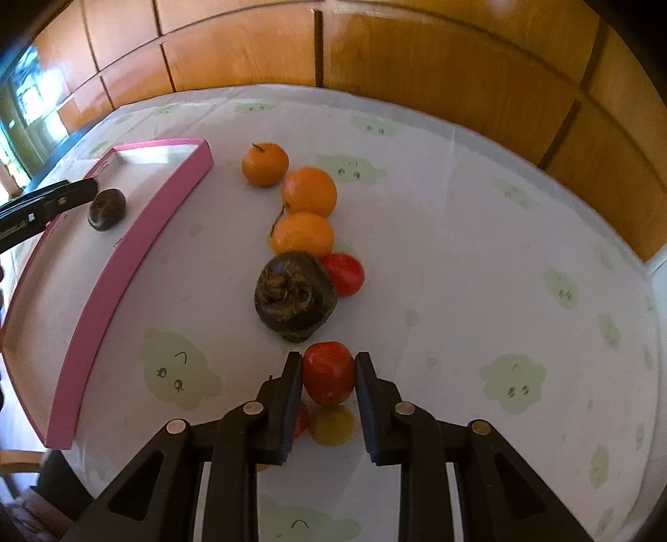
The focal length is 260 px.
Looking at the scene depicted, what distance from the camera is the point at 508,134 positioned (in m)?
0.261

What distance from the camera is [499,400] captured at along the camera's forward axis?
13.6cm

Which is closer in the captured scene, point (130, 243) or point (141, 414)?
point (141, 414)

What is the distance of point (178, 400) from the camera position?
12.9 centimetres

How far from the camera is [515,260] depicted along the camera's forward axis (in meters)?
0.185

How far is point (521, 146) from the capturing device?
26.4 cm

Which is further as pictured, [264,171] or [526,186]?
[526,186]

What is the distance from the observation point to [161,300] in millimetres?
157

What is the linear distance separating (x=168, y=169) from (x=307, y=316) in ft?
0.766

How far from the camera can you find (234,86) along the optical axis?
1.106 ft

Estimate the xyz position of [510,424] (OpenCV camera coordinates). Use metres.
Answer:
(0.127, 0.094, 0.127)

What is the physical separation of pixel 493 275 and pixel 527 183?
187 millimetres

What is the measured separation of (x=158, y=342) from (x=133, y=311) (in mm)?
38

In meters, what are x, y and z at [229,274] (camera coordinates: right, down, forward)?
(-0.069, -0.011, 0.169)

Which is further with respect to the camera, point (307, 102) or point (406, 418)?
point (307, 102)

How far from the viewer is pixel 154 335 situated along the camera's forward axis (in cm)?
14.6

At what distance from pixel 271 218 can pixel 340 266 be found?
3.07 inches
